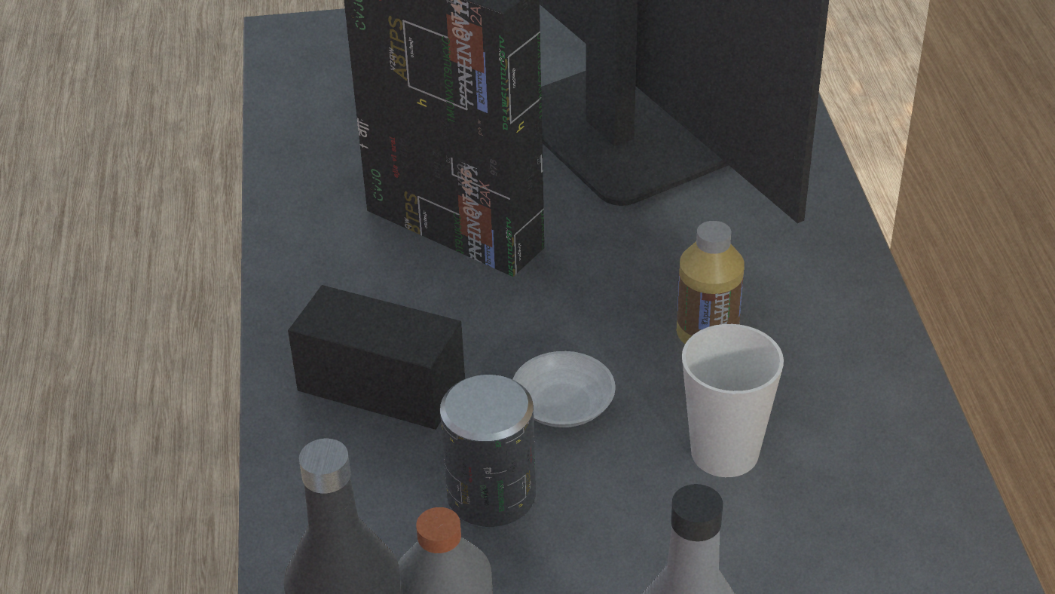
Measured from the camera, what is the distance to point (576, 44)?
1.90 meters

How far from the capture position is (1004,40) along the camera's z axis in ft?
6.04

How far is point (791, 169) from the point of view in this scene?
150.1cm

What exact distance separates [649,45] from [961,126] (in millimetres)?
543

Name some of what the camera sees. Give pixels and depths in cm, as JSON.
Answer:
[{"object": "bowl", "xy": [567, 387], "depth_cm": 147.2}, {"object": "box", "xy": [376, 355], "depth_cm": 140.8}]

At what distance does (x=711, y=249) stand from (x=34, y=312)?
1633 millimetres

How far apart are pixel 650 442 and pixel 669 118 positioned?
0.47 m

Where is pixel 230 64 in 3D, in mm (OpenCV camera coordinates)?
(-592, -463, 3295)

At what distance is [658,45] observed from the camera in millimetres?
1628

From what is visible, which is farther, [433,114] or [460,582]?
[433,114]

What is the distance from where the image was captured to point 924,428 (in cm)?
143.0

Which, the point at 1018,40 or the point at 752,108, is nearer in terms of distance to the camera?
the point at 752,108

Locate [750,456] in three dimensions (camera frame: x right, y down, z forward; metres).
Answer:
(0.186, 0.133, 1.381)

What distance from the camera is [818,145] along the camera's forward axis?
173.9 centimetres

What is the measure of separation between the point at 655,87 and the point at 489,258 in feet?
0.82

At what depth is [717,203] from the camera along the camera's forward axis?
5.479 ft

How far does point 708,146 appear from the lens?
1614 millimetres

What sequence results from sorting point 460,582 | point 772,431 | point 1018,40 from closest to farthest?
point 460,582
point 772,431
point 1018,40
